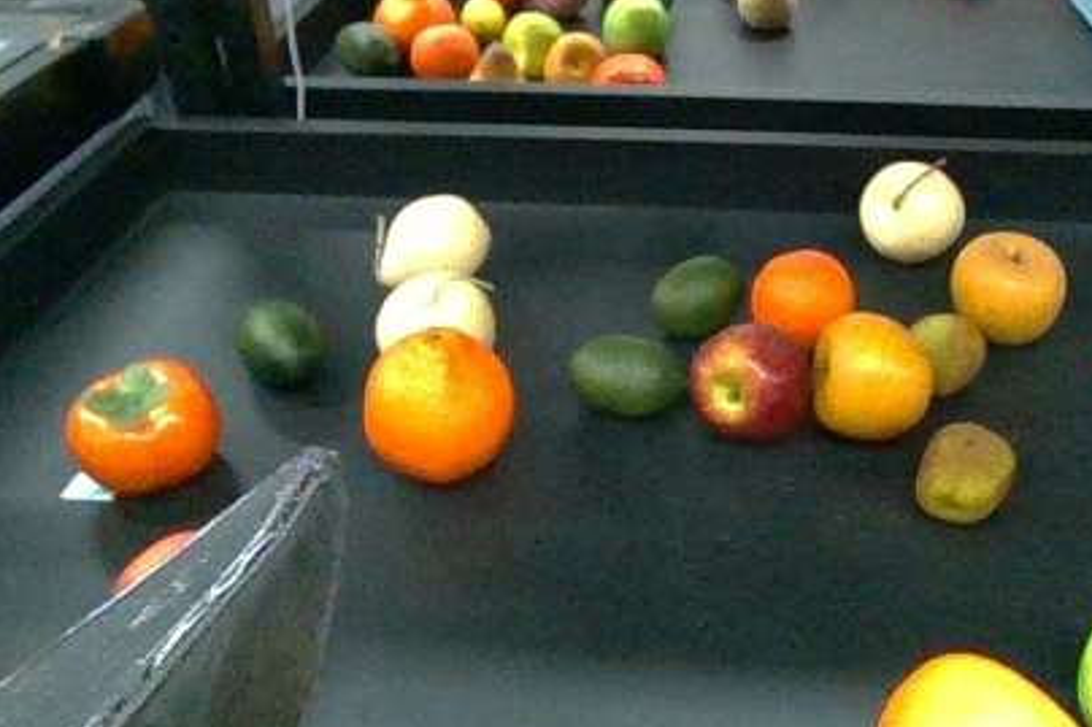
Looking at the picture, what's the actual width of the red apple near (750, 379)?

Around 8.0 cm, I'd say.

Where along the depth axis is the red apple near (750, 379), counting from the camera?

It's 71.0 cm away.

